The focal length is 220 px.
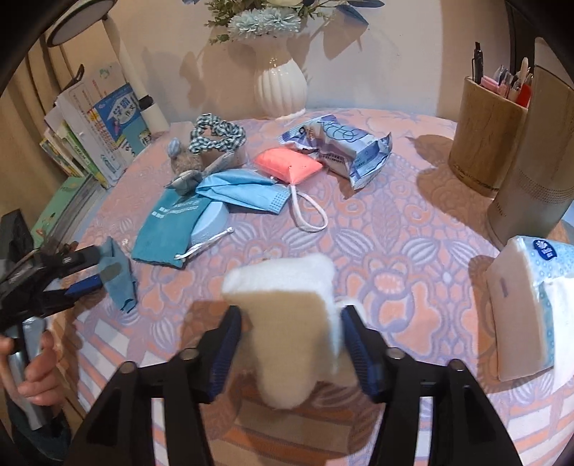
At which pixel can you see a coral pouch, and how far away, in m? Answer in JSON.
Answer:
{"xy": [287, 165], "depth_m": 0.198}

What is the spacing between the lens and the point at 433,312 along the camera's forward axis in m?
0.126

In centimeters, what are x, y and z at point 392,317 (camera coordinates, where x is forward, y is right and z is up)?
(13.2, 6.9, -4.3)

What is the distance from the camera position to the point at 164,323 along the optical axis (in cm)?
16.1

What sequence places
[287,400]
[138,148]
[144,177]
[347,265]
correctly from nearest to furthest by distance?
1. [287,400]
2. [347,265]
3. [144,177]
4. [138,148]

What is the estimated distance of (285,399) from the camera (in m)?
0.110

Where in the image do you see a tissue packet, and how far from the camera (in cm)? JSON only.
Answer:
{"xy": [341, 147], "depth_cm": 18.3}

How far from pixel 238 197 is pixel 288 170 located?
5.3 cm

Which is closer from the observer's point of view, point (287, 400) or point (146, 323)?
point (287, 400)

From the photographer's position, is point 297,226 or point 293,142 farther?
point 293,142

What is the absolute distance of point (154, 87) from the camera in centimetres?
35.3

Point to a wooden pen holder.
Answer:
(484, 133)

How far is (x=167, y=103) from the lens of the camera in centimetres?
39.6

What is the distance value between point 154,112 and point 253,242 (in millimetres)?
453

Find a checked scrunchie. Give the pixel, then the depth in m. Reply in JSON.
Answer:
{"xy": [215, 134], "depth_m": 0.218}

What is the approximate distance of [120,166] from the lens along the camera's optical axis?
40.4 centimetres

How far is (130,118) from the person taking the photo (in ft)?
1.194

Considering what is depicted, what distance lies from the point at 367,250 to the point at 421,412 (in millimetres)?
126

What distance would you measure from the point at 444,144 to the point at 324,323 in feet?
0.969

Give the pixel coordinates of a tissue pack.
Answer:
[527,308]

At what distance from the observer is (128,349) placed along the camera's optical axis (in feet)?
0.495

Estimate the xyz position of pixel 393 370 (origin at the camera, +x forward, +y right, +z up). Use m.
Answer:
(0.065, 0.037, -0.041)

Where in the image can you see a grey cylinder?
(535,172)
